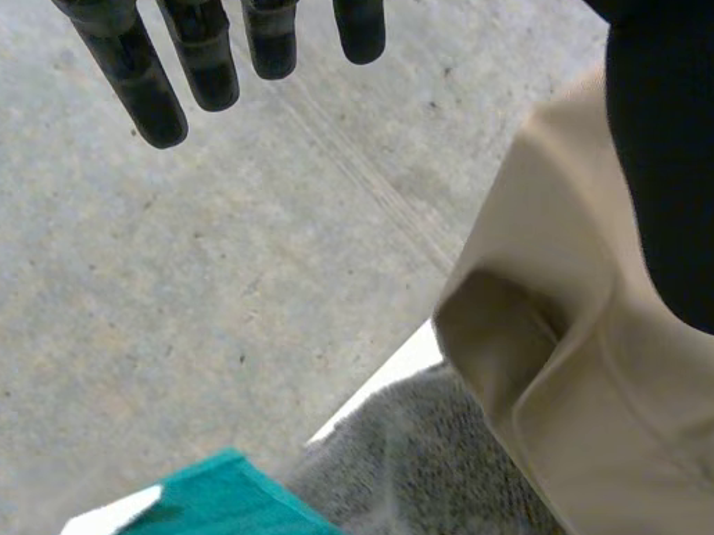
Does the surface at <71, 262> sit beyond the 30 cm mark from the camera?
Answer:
yep
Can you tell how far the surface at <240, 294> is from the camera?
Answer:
51.4 cm
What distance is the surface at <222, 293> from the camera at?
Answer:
51.1 cm
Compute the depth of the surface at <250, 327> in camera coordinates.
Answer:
51.5 cm
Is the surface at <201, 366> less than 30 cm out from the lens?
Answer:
nope
